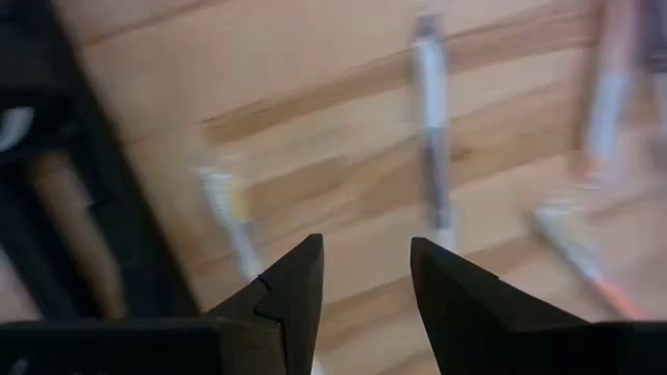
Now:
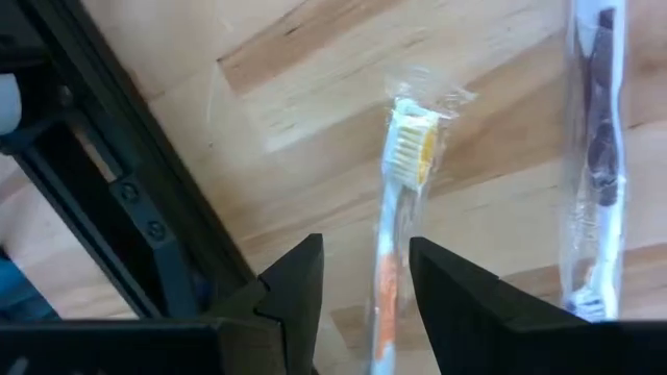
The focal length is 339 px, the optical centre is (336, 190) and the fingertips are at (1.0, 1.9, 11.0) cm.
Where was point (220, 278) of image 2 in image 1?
[175, 297]
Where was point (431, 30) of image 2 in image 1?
[347, 125]
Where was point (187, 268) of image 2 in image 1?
[152, 284]
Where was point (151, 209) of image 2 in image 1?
[126, 232]
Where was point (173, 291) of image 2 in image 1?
[135, 305]
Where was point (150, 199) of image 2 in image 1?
[127, 222]
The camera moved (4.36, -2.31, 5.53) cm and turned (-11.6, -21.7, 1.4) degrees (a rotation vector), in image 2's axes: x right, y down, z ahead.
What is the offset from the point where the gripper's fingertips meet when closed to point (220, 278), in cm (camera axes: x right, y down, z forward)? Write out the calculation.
Same point in image 1: (175, 297)
Lens distortion: small
Without the rotation = (175, 297) rotated by (11.6, 21.7, -1.4) degrees = (319, 220)
Disparity in x = 319 − 220 = 99 px
Pixels from centre = 319 − 336 = -17 px
Depth = (focal length × move right − pixels from centre × move ahead) ÷ disparity = (339 × 4.36 − (-17) × 5.53) ÷ 99 = (1478.04 − (-94.01)) ÷ 99 = 1572.05 ÷ 99 = 15.9 cm
Right of the camera = (x − centre x) × depth ÷ focal length = (220 − 336) × 15.9 ÷ 339 = -5.4 cm
Down from the camera = (y − centre y) × depth ÷ focal length = (278 − 190) × 15.9 ÷ 339 = 4.1 cm
From the fingertips = (right, down, depth) − fingertips = (-5.4, 4.1, 15.9) − (1.0, 1.9, 11.0) = (-6.4, 2.2, 4.9) cm
Between the fingers? no
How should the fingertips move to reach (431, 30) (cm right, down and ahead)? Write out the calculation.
Same point in image 1: (347, 125)
Lens distortion: small
Without the rotation = (347, 125) rotated by (11.6, 21.7, -1.4) degrees = (487, 37)
Disparity in x = 487 − 431 = 56 px
Pixels from centre = 487 − 336 = 151 px
Depth = (focal length × move right − pixels from centre × move ahead) ÷ disparity = (339 × 4.36 − 151 × 5.53) ÷ 56 = (1478.04 − 835.03) ÷ 56 = 643.01 ÷ 56 = 11.5 cm
Right of the camera = (x − centre x) × depth ÷ focal length = (431 − 336) × 11.5 ÷ 339 = 3.2 cm
Down from the camera = (y − centre y) × depth ÷ focal length = (30 − 190) × 11.5 ÷ 339 = -5.4 cm
From the fingertips = (right, down, depth) − fingertips = (3.2, -5.4, 11.5) − (1.0, 1.9, 11.0) = (2.2, -7.3, 0.5) cm
Between the fingers? no
